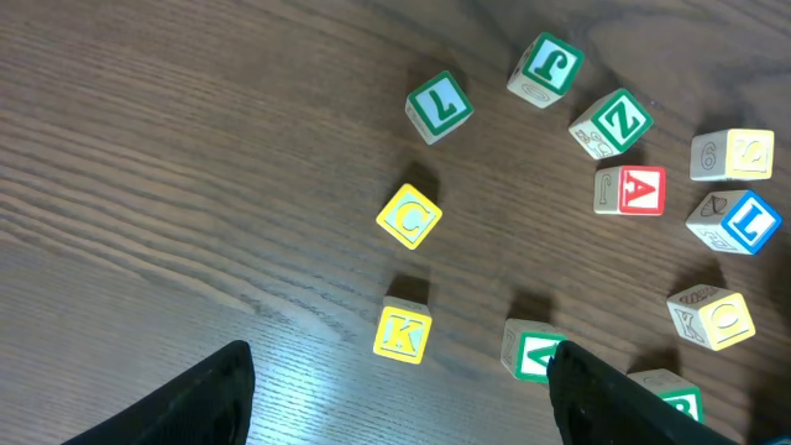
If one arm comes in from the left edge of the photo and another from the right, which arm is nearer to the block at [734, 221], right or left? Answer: right
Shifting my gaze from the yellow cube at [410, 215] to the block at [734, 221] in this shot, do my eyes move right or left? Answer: right
